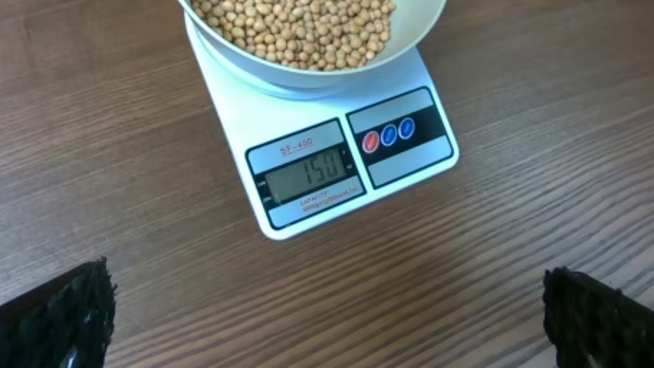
the scale near (334, 145) along-axis offset from the fingertips	20.7 cm
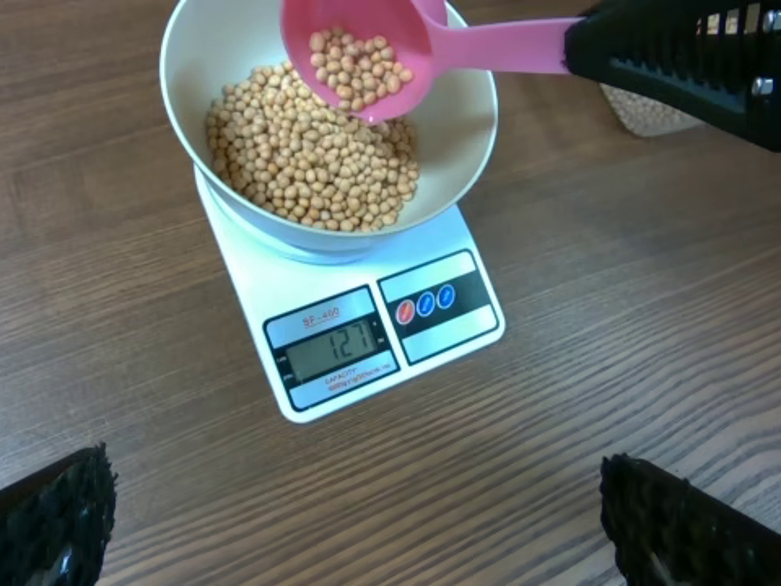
the white bowl near (223, 39) along-axis offset from the fingertips	24.6 cm
